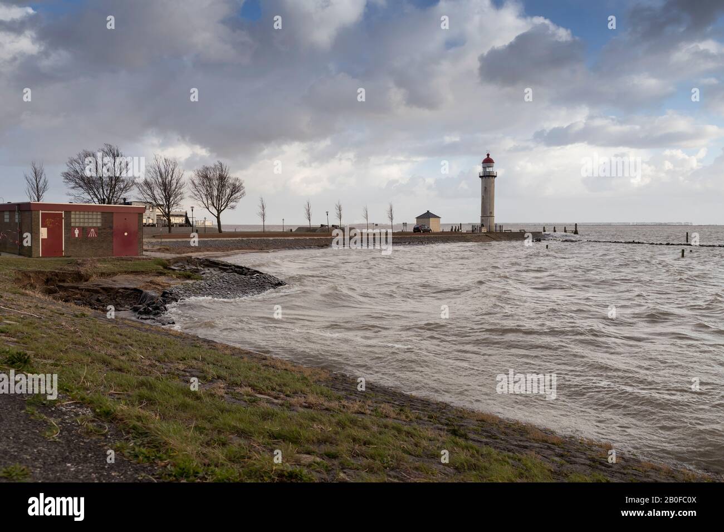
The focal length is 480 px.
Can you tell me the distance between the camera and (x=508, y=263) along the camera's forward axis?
52.7 meters

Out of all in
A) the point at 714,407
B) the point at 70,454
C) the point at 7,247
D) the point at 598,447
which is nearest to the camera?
the point at 70,454

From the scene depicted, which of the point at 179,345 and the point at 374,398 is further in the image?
the point at 179,345

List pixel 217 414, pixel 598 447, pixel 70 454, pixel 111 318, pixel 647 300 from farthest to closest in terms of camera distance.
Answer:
pixel 647 300 → pixel 111 318 → pixel 598 447 → pixel 217 414 → pixel 70 454

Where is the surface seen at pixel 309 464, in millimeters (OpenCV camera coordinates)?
(-615, 2345, 5633)

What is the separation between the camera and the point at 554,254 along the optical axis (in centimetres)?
6919

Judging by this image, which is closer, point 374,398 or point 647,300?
point 374,398

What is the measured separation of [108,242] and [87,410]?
32.9 m

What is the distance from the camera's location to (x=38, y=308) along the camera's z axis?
1373cm

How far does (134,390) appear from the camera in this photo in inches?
291

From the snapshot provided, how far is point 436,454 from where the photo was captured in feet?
22.3

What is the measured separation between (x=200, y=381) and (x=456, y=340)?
10.6m

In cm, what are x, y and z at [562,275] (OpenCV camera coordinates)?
(1703, 83, 4056)

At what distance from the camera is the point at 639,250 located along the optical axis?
75.1 m

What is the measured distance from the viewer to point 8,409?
235 inches

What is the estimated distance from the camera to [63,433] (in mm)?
5500

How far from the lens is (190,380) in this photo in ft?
29.2

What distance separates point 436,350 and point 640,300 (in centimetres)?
1736

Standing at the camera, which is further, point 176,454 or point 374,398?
point 374,398

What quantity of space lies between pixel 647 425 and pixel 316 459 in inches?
324

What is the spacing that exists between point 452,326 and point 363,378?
830 centimetres

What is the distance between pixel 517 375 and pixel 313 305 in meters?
13.7

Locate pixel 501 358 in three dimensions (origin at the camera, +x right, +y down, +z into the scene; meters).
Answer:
(4.49, 2.97, 15.37)
